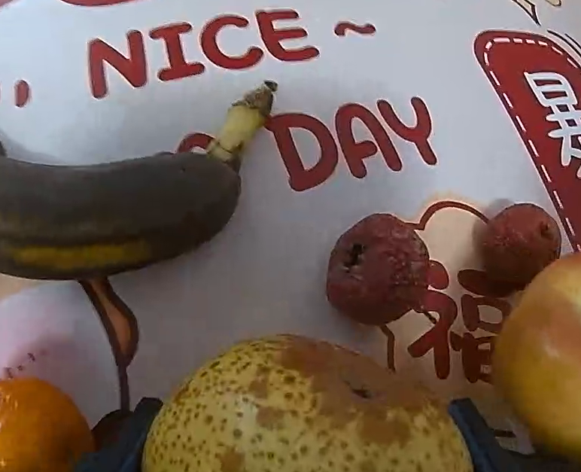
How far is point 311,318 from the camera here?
14.4 cm

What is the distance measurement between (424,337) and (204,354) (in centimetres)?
7.3

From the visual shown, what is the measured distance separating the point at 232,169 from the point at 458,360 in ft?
0.33

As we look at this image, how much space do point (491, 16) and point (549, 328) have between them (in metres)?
0.20

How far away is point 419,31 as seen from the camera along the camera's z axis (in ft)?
0.67

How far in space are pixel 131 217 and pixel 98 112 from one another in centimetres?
6.5

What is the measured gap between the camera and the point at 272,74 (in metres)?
0.17

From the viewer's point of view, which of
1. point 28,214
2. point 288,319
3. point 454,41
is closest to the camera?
point 28,214

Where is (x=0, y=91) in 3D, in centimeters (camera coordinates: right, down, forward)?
(-11.2, -6.0, 14.9)

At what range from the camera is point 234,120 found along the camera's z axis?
154mm

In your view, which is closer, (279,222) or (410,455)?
(410,455)

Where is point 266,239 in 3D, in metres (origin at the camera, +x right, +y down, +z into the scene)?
(-0.008, 0.001, 0.150)

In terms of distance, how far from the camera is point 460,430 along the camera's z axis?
91 mm

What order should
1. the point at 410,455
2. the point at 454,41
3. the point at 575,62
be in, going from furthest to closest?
the point at 575,62 > the point at 454,41 > the point at 410,455

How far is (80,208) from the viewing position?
108 millimetres

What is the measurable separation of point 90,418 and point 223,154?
0.301 ft

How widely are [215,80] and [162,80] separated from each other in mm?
20

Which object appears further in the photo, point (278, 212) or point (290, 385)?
point (278, 212)

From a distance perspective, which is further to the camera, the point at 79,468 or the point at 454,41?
the point at 454,41

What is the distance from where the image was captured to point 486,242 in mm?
156

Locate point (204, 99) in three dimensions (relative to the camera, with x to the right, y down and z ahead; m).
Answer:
(-0.031, -0.050, 0.164)

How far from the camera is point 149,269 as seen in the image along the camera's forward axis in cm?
13.8

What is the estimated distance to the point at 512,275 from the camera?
0.15 meters
